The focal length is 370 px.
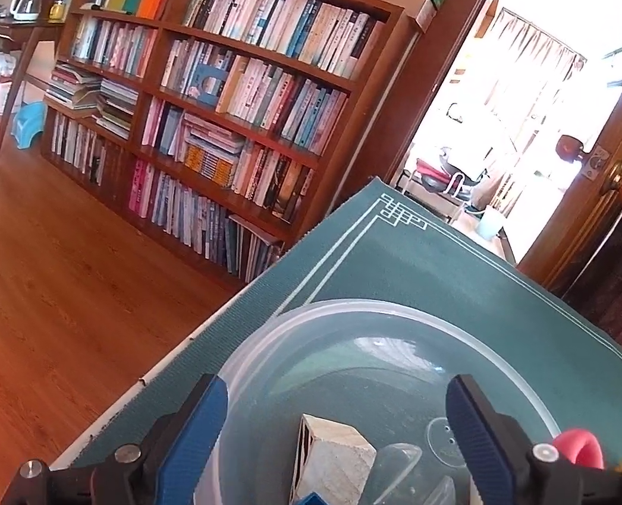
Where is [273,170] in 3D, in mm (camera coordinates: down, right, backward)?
(-264, -120, -1149)

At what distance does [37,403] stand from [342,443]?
0.930 metres

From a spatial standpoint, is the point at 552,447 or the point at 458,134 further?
the point at 458,134

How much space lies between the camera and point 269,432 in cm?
15.9

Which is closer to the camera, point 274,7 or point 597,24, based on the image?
point 274,7

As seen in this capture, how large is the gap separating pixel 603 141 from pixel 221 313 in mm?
557

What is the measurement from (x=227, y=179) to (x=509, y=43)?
13.378 feet

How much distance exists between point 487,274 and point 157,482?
0.442 meters

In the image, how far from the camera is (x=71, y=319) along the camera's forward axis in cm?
92.4

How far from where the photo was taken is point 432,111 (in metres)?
1.122

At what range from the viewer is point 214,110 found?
3.743 feet

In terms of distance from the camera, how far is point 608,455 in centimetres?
21.6

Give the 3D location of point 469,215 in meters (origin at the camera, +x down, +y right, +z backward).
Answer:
(-0.380, 1.543, -3.336)

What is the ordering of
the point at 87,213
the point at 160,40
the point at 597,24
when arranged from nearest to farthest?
the point at 160,40 → the point at 87,213 → the point at 597,24

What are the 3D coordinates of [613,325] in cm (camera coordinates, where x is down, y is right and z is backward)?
(14.9, 67.2, -59.3)

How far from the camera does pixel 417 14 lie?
2.695 feet

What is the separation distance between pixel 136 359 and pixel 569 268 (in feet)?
3.856

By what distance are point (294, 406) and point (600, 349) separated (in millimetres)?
482

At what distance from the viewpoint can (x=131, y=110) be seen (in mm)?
1257

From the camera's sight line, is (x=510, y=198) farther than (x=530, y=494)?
Yes

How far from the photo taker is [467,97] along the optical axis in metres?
3.655

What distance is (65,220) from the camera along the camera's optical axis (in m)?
1.259

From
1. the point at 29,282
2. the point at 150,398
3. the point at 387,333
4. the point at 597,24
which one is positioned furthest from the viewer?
the point at 597,24
